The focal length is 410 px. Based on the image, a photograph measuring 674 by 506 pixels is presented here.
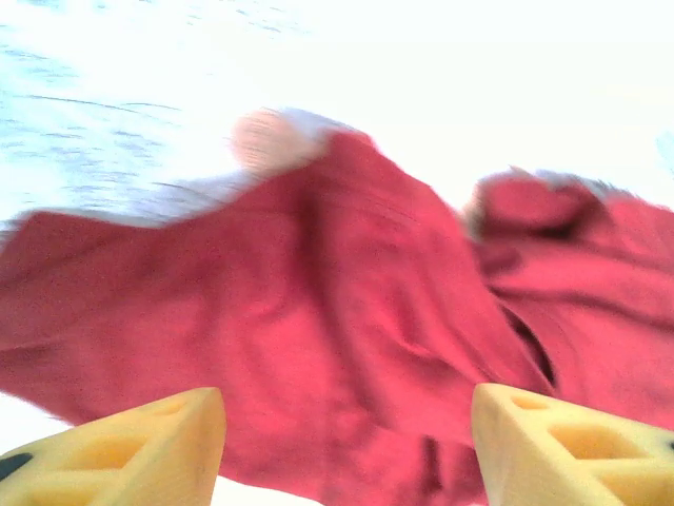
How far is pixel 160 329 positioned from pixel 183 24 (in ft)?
0.494

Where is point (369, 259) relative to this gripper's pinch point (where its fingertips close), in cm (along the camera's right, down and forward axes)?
(1.1, -3.2, 9.5)

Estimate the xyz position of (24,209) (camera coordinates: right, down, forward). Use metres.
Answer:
(-0.132, -0.018, 0.169)

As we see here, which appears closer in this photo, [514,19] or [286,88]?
[286,88]

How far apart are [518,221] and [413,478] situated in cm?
16.4

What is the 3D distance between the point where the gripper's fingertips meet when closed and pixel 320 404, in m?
0.125

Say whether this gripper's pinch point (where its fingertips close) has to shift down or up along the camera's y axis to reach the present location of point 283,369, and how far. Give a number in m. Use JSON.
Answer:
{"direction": "down", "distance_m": 0.022}

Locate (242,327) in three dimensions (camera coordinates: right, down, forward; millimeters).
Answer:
(-45, 34, 190)

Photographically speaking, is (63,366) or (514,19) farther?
(514,19)

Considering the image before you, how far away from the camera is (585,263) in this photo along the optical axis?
9.23 inches

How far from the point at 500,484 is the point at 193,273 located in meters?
0.147

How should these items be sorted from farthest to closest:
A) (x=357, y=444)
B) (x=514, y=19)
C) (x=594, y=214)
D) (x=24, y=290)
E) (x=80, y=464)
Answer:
1. (x=514, y=19)
2. (x=594, y=214)
3. (x=357, y=444)
4. (x=24, y=290)
5. (x=80, y=464)

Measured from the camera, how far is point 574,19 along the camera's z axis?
0.340 metres

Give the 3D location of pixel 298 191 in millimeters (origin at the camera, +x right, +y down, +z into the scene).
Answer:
(-21, -30, 201)

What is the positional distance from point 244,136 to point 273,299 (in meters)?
0.086

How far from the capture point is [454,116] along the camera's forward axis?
0.272 meters

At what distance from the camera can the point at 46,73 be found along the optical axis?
0.583 ft

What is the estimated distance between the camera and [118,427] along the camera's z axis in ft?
0.237

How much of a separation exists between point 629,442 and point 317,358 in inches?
5.95

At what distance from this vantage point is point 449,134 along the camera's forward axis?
26.9 cm

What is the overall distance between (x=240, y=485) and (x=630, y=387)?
0.730ft

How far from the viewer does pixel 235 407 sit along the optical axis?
193mm

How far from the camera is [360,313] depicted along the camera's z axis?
0.190m

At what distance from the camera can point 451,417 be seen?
20.3 cm

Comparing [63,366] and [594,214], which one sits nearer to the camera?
[63,366]

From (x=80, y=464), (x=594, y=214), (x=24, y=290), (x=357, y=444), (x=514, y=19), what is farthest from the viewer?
(x=514, y=19)

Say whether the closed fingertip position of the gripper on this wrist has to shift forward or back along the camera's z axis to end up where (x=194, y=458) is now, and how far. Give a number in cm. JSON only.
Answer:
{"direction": "back", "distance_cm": 1.7}
